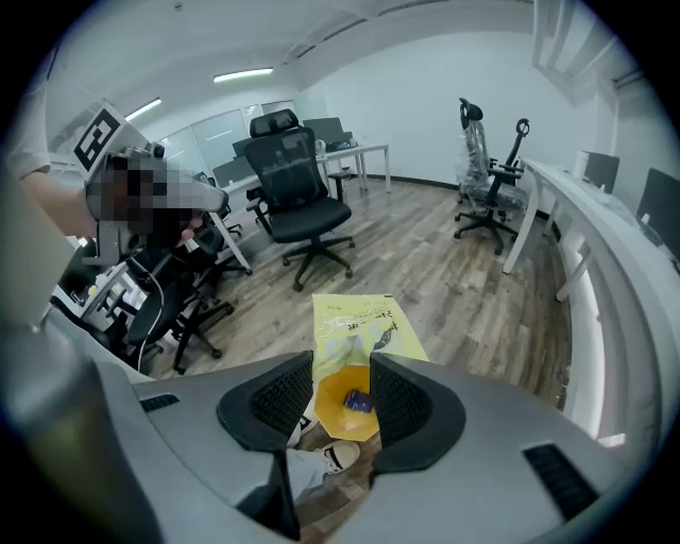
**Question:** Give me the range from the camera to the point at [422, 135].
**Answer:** 193.7 centimetres

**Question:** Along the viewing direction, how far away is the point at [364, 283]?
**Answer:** 108.3 centimetres

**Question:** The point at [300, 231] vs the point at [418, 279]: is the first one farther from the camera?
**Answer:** no

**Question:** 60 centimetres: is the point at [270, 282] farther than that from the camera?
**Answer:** yes

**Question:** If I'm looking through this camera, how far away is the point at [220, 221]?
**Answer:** 112.6 centimetres

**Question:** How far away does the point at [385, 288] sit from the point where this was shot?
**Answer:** 101.7 centimetres

